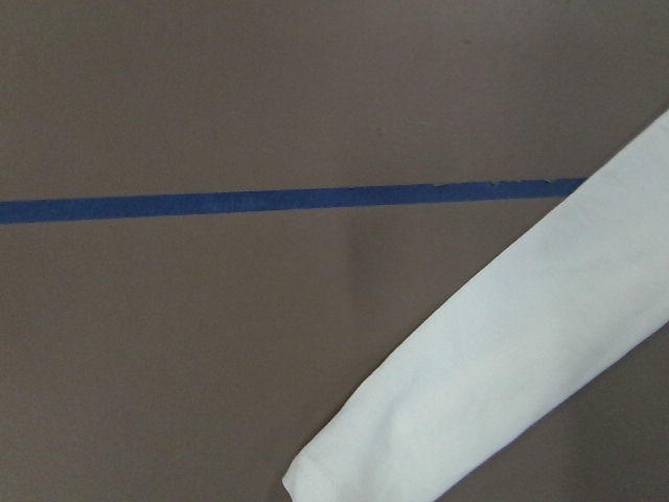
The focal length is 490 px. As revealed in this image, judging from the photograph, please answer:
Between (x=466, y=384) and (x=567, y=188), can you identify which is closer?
(x=466, y=384)

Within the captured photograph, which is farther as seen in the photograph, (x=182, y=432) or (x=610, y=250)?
(x=610, y=250)

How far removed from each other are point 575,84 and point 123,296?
10.18 inches

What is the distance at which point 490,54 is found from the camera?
0.258m

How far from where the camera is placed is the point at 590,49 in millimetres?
269

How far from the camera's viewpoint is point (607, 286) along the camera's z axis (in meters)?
0.257

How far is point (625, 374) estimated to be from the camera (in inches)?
10.69

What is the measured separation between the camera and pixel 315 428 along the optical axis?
0.780 ft

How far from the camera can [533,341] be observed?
0.247 metres

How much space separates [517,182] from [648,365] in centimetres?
13.0

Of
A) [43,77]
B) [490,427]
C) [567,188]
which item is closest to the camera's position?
[43,77]

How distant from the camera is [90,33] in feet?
0.721

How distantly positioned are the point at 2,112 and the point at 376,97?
171 mm

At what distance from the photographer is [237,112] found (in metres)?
0.232

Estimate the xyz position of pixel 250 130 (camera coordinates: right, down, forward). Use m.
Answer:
(-0.041, -0.059, 0.233)

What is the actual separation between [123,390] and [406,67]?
0.207 m

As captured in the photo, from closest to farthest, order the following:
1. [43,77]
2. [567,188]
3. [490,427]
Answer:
1. [43,77]
2. [490,427]
3. [567,188]

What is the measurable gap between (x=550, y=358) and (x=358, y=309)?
0.336 ft

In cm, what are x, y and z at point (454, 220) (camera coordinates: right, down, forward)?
(6.2, -1.7, 25.2)

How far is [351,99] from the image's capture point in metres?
0.243

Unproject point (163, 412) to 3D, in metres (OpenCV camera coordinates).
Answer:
(-0.079, 0.073, 0.224)

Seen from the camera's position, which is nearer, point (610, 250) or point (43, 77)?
point (43, 77)
